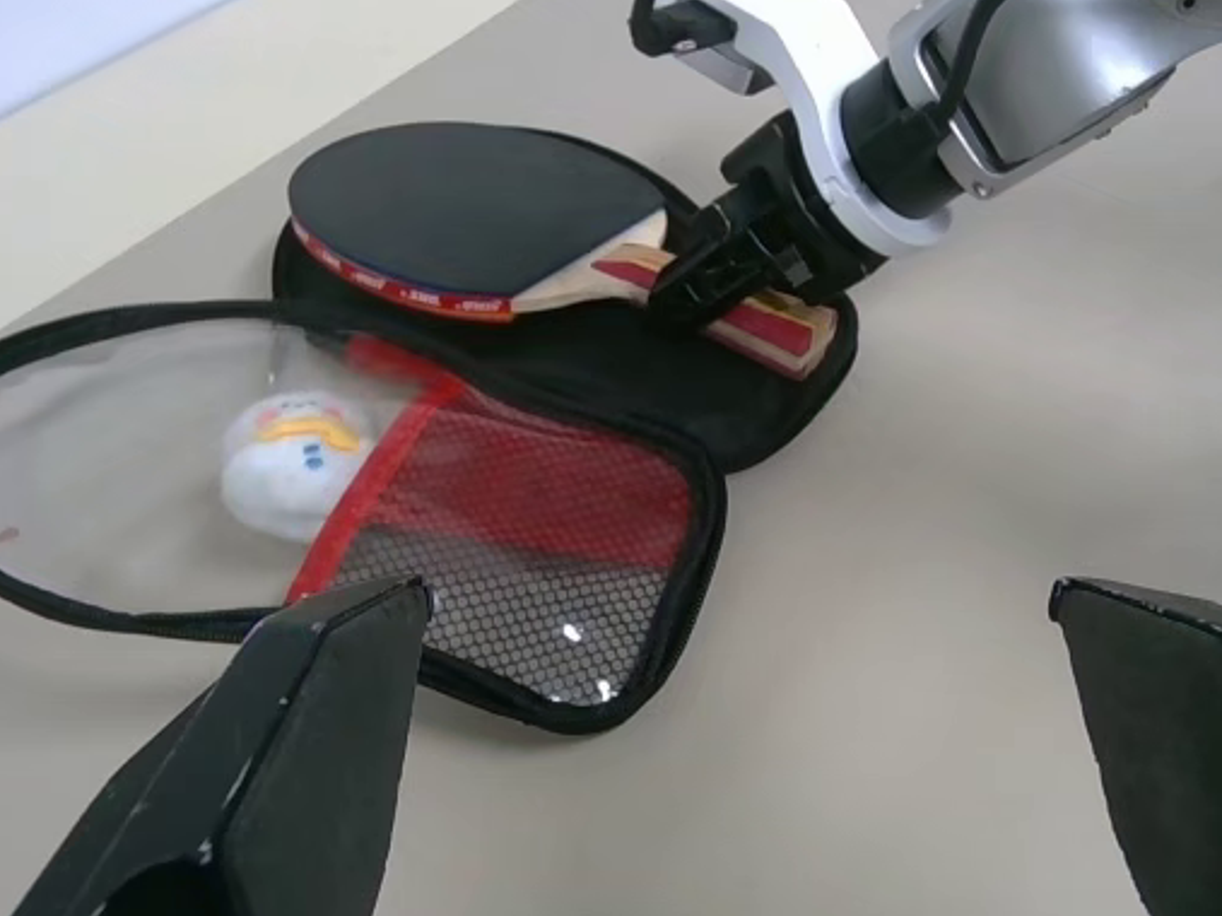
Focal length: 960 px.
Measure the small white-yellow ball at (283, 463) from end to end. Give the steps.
Real span ≈ 5.7 cm
Edge pixels: (245, 524), (331, 390)
Span in the image = √((331 − 245)² + (524 − 390)²) = 159 px
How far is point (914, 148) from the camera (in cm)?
27.1
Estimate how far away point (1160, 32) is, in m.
0.239
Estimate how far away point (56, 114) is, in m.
0.536
